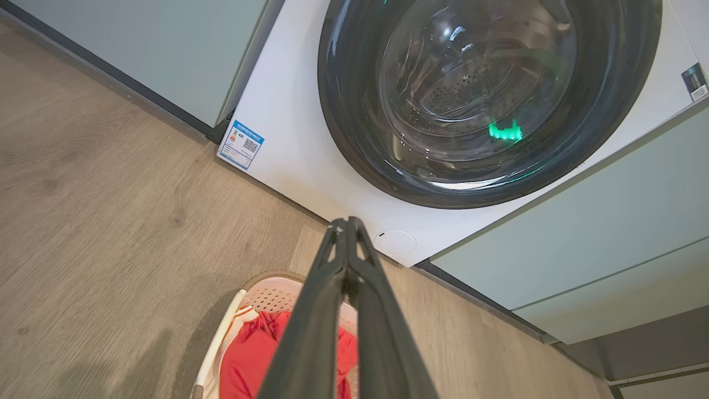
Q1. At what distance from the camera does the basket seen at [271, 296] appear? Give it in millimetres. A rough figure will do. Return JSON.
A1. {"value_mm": 454}

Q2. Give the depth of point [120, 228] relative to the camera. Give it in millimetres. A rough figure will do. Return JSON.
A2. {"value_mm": 447}

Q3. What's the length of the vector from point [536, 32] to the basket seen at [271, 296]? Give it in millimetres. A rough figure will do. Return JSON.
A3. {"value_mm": 581}

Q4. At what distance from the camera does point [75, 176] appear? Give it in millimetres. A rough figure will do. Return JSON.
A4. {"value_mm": 448}

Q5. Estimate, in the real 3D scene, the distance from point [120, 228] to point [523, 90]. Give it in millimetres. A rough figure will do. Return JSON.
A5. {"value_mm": 714}

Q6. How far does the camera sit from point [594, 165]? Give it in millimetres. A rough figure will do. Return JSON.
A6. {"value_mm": 520}

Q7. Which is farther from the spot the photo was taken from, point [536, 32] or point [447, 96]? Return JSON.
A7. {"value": "point [447, 96]"}

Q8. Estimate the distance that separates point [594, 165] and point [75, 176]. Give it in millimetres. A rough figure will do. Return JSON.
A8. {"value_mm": 960}

